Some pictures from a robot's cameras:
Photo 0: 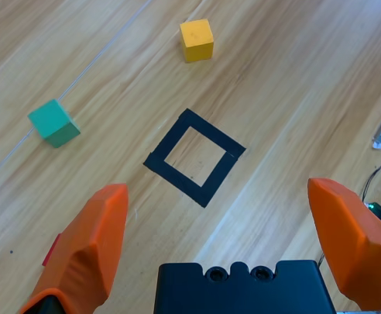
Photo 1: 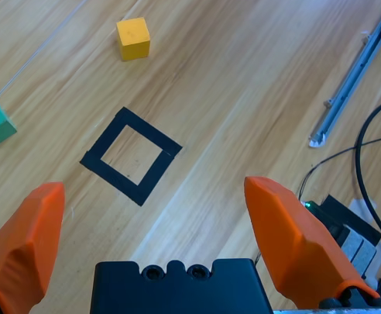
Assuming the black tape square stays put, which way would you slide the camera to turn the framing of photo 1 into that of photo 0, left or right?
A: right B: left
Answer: B
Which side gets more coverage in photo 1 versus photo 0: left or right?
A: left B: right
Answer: B
